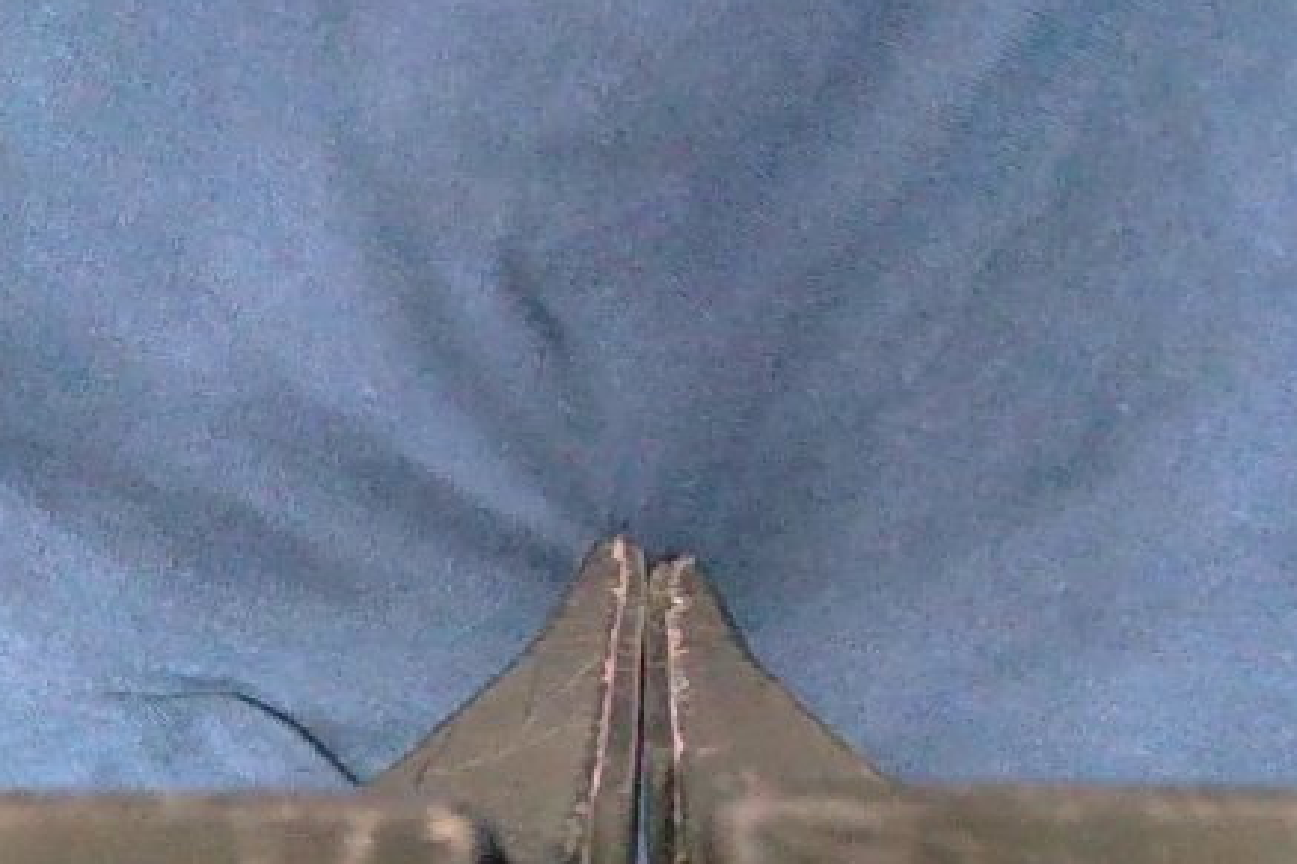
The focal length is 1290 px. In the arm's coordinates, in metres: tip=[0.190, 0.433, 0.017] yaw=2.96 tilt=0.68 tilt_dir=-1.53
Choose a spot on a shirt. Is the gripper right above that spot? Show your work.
Shirt: at (1188, 173)
Going straight down, the gripper lands at: (646, 587)
Gap right in the image ≈ 0.055 m
Gap up in the image ≈ 0.048 m
Image right, in the arm's axes = (cos(yaw), sin(yaw)) = (cos(2.96), sin(2.96)) = (-0.984, 0.181)
Image up, in the arm's axes = (-sin(yaw), cos(yaw)) = (-0.181, -0.984)
Move = gap right × image right + gap up × image up = 0.055 × (-0.984, 0.181) + 0.048 × (-0.181, -0.984) = (-0.063, -0.037) m
New position = tip + move = (0.190, 0.433) + (-0.063, -0.037) = (0.127, 0.396) m
Length of the move = √((-0.063)² + (-0.037)²) = 0.073 m
Lined up (within 0.02 m)? 0.073 ≥ 0.02, so no
